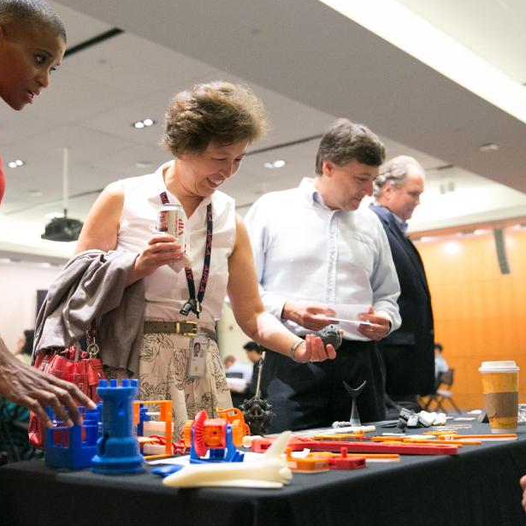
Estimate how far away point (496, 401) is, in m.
1.60
